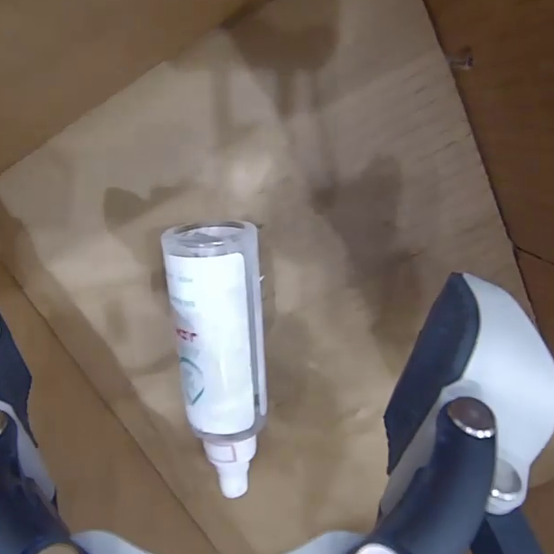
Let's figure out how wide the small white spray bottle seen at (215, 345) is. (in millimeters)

I'd say 37mm.

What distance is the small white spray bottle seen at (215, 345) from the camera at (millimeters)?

Maybe 180mm.

